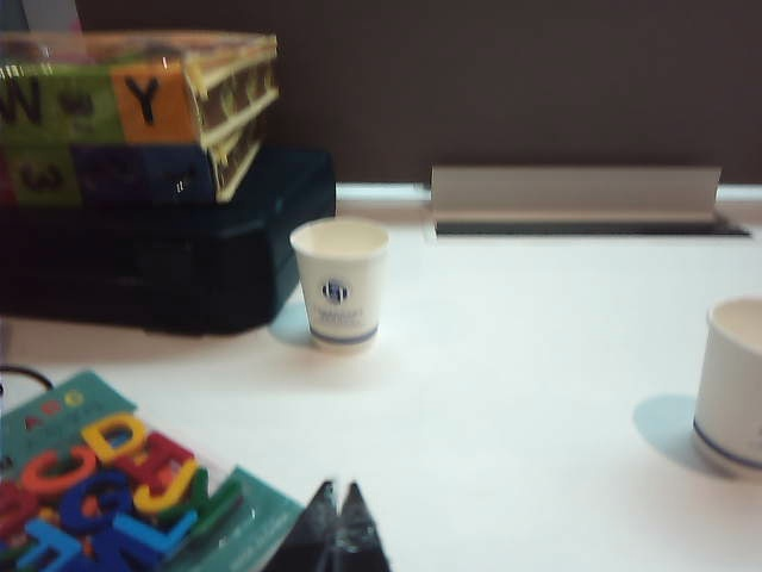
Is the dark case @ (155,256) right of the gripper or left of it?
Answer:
Left
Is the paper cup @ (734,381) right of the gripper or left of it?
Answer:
Right
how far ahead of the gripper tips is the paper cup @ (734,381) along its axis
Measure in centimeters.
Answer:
16.6 cm
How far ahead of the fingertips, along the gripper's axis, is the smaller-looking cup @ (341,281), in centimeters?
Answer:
26.5 cm
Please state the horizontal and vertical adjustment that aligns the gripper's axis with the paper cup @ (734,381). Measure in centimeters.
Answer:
19.0 cm to the right, then 10.5 cm down
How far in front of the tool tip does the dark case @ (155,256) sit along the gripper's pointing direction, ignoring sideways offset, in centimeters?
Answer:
29.9 cm
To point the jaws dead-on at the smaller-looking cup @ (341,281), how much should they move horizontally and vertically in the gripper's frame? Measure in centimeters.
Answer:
2.8 cm to the left, then 9.9 cm down
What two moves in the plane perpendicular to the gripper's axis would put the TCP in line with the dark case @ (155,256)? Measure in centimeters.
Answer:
17.0 cm to the left, then 9.7 cm down
